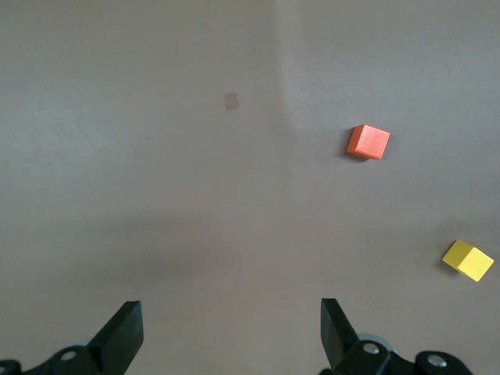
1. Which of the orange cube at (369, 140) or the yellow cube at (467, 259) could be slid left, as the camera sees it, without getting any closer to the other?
the orange cube
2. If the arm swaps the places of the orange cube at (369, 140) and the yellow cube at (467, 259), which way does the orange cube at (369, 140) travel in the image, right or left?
right
